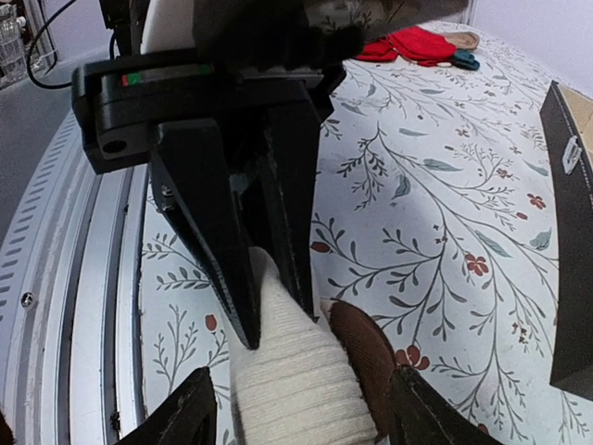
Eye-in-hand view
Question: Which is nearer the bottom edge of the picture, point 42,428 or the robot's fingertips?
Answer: point 42,428

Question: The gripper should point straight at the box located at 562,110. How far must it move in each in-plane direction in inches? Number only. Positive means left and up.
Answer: (-9.8, +3.5)

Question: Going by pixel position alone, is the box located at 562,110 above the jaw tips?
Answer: yes

